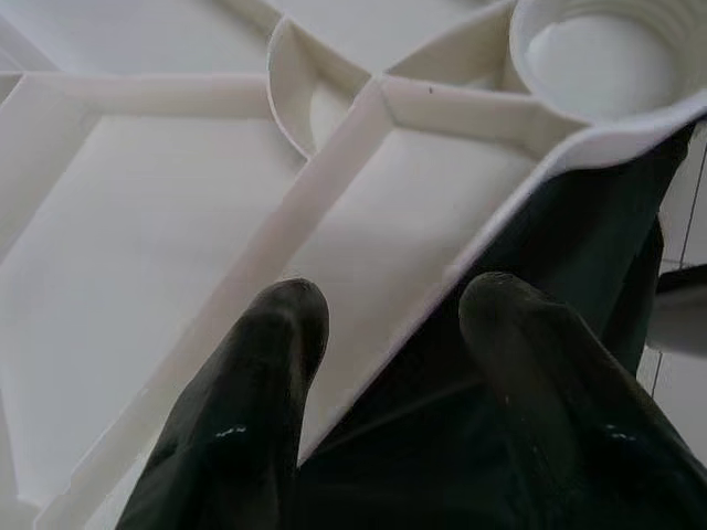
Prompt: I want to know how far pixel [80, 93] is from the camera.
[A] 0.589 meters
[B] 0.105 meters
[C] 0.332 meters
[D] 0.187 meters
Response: D

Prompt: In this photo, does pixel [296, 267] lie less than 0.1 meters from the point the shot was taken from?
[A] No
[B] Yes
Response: A

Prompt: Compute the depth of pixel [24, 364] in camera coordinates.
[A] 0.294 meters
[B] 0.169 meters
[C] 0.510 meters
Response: B

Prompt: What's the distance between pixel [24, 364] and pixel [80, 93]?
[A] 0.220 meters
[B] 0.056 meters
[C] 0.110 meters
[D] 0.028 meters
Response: C

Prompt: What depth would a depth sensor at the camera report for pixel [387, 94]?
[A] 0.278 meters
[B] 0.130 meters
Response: B

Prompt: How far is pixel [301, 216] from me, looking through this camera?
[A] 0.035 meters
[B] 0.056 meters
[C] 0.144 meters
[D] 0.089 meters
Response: C

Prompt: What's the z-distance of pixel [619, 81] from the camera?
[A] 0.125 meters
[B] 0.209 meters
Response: A

